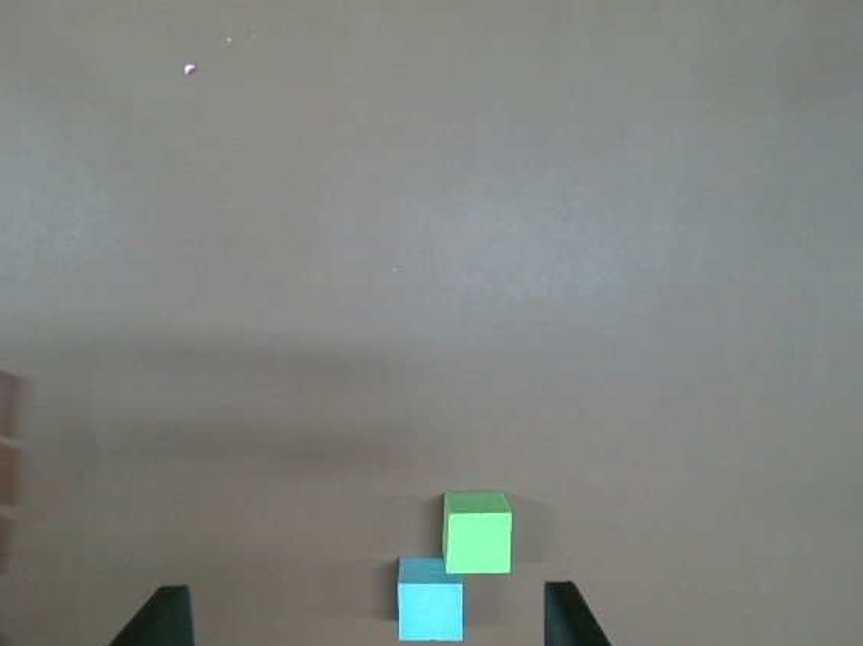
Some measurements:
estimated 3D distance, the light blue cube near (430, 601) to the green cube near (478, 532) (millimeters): 83
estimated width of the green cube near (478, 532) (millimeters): 65
